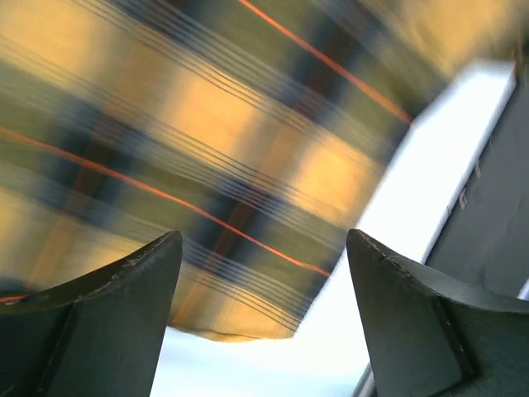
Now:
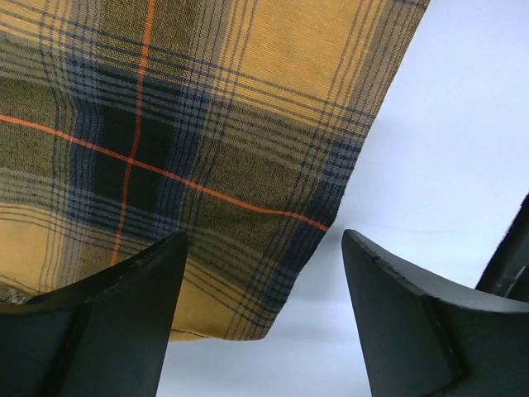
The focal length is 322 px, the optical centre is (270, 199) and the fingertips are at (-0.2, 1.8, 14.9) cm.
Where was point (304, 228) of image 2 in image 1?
[319, 275]
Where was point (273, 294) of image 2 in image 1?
[300, 312]
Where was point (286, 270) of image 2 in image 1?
[307, 297]
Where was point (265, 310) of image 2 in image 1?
[295, 321]
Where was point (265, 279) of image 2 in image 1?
[295, 303]
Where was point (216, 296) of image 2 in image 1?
[266, 313]
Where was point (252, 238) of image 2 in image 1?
[285, 278]
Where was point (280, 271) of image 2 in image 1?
[304, 298]
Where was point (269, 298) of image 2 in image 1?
[298, 314]
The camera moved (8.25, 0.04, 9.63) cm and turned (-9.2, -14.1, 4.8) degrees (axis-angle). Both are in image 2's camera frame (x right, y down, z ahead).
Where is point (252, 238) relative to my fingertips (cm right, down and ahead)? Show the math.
Match in image 1: (285, 278)
Lens distortion: small
Corrected for the turn = (285, 278) rotated by (9.2, 14.1, -4.8) degrees = (370, 222)
Parallax in x = 370 - 252 = 118 px
Pixels from centre = 370 - 270 = 100 px
Depth = (focal length · move right - pixels from centre · move ahead) / parallax = (322 · 8.25 - 100 · 9.63) / 118 = (2656.5 - 963) / 118 = 1693.5 / 118 = 14.4 cm
Right of the camera = (x - centre x) · depth / focal length = (252 - 270) · 14.4 / 322 = -0.8 cm
Down from the camera = (y - centre y) · depth / focal length = (238 - 199) · 14.4 / 322 = 1.7 cm
From the fingertips = (right, down, depth) - fingertips = (-0.8, 1.7, 14.4) - (-0.2, 1.8, 14.9) = (-0.6, -0.1, -0.5) cm
Would closing now pinch that exact spot? yes
